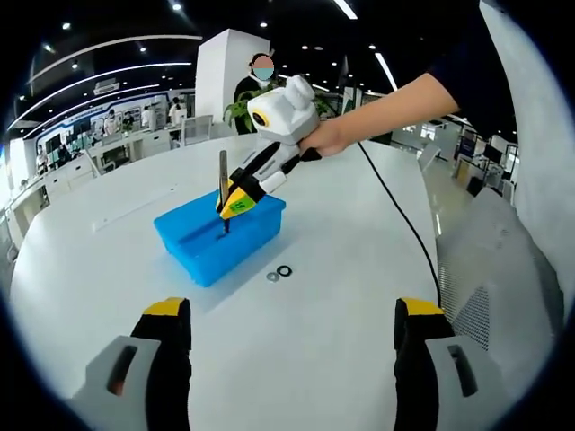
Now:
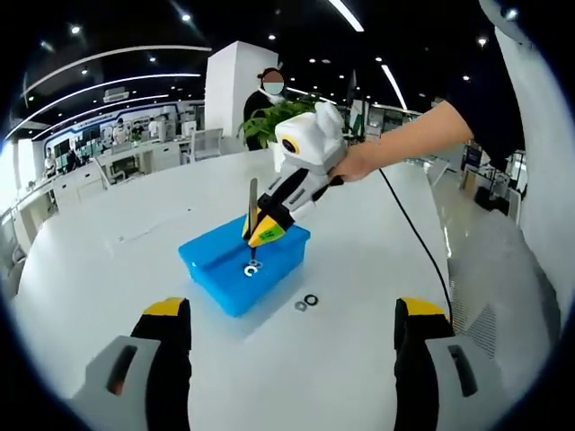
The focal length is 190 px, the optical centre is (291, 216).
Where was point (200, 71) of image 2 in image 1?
[191, 59]
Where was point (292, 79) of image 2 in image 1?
[284, 66]
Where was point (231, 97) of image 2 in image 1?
[221, 84]
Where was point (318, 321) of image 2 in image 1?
[290, 293]
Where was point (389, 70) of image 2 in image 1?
[383, 58]
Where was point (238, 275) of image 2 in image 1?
[212, 246]
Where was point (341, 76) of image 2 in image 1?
[334, 63]
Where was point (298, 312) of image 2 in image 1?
[271, 283]
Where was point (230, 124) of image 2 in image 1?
[220, 111]
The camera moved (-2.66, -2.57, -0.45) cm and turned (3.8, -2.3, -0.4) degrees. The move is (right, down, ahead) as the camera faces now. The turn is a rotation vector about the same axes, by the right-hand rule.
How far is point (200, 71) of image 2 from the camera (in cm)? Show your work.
In image 1: (191, 59)
Lens distortion: too large to triangulate
Depth ≈ 337.9 cm
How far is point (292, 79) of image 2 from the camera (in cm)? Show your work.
In image 1: (284, 66)
Lens distortion: too large to triangulate
Depth ≈ 423.1 cm
